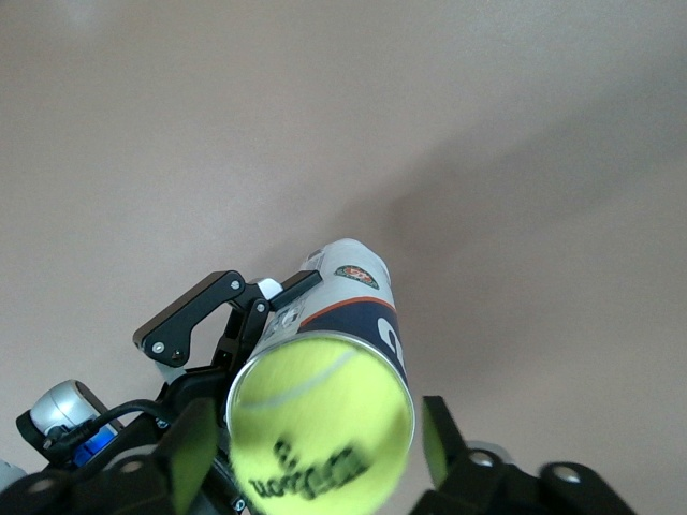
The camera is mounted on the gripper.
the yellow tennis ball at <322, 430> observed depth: 14.1 centimetres
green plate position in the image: no green plate visible
